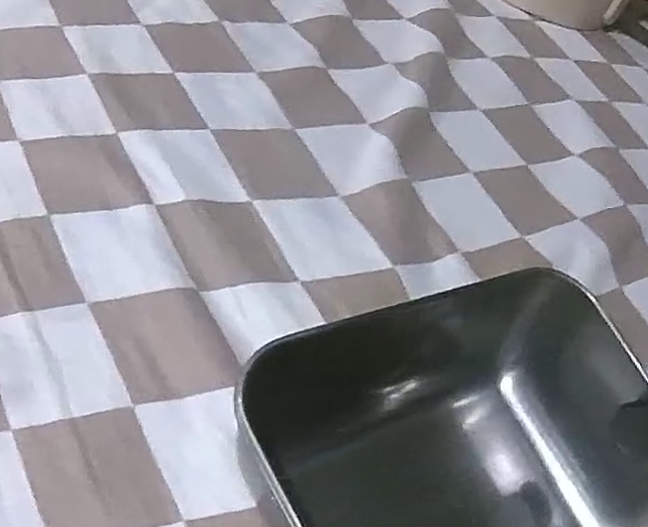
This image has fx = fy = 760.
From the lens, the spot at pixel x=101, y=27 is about 13 inches away.
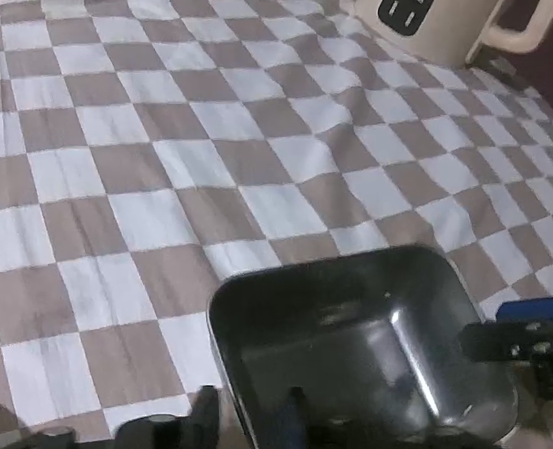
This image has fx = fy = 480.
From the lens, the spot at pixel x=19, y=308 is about 8 inches away.
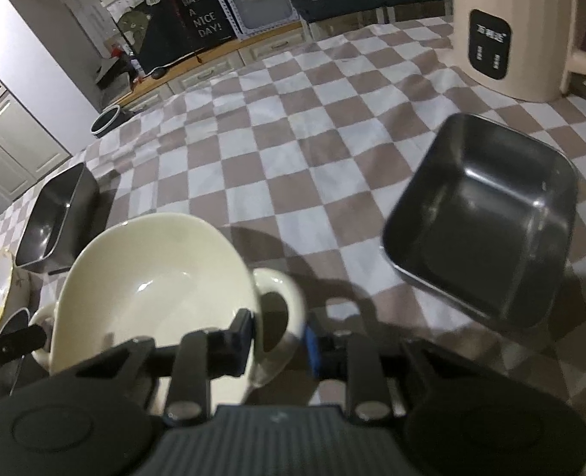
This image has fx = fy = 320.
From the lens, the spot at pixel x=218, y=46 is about 66 inches away.
